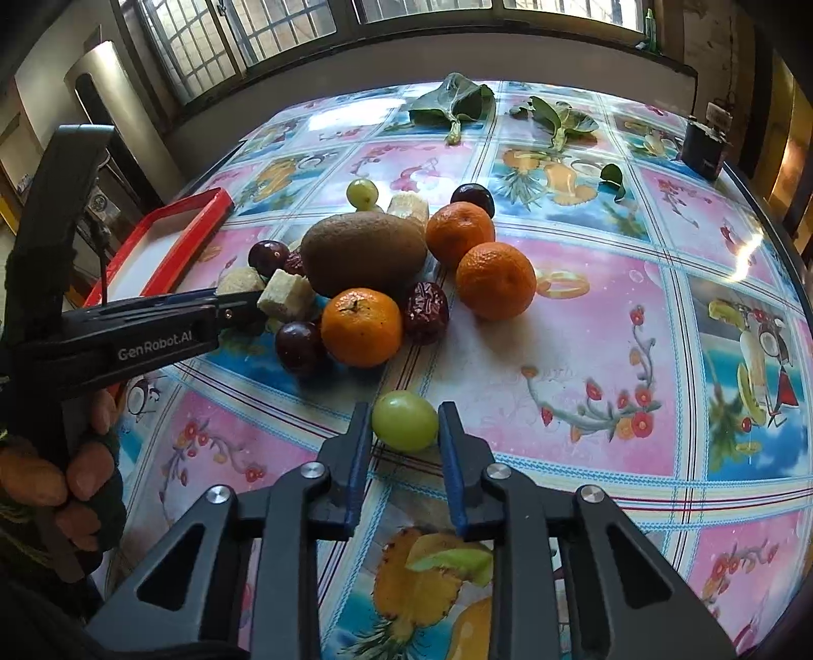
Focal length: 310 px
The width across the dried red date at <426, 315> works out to 2 cm.
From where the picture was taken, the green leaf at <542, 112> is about 25 cm away.
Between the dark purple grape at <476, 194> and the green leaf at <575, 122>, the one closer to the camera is the dark purple grape.
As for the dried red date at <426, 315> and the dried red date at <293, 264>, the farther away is the dried red date at <293, 264>.
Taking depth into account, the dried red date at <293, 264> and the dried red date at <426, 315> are 9 cm apart.
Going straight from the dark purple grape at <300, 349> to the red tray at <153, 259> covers 31 cm.
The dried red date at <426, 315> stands 2 cm high.
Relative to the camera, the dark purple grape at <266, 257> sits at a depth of 18 cm.
